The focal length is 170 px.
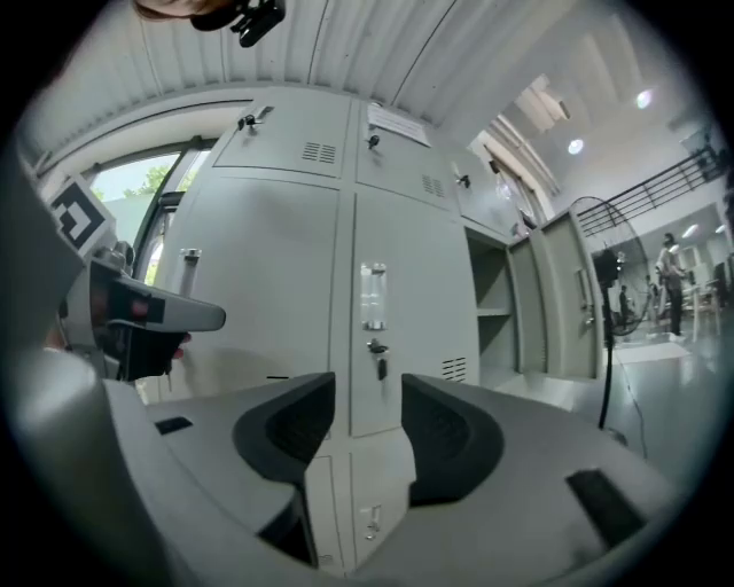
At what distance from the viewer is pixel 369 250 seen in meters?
0.293

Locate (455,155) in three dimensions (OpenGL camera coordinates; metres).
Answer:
(0.317, 0.494, -0.502)

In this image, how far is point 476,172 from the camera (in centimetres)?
52.7

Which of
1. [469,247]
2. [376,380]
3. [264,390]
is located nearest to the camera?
[264,390]

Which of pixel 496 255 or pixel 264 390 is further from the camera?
pixel 496 255

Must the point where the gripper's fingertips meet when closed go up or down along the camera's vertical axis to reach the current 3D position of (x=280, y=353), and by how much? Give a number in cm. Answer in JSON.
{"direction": "down", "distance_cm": 3.5}

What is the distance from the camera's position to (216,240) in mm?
208

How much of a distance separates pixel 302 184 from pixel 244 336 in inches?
10.68

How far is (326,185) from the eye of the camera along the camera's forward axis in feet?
0.957

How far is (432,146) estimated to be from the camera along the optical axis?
1.509 feet

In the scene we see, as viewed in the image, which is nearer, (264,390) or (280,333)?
(264,390)

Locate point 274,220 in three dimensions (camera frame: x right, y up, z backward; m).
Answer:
(-0.152, 0.111, -0.247)

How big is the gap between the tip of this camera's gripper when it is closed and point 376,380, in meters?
0.168

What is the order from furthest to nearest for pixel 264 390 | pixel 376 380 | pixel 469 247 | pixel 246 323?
pixel 469 247, pixel 376 380, pixel 246 323, pixel 264 390

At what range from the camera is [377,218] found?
31.4 cm

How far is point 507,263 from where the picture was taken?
19.34 inches

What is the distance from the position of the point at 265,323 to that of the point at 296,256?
0.356 ft

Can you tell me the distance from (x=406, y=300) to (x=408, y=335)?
60 mm

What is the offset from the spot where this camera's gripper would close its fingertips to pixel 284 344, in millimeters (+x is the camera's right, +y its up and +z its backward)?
(-109, -23, -112)

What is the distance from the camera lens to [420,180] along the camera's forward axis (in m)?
0.386

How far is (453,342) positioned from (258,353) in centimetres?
33.7

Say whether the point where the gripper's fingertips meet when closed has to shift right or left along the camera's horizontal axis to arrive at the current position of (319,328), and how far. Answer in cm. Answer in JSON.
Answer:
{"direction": "left", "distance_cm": 6.5}

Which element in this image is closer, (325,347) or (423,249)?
(325,347)

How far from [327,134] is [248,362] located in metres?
0.486

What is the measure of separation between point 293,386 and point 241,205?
0.985ft

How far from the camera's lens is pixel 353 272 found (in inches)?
10.82

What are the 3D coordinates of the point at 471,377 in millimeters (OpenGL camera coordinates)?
(219, -190, -315)
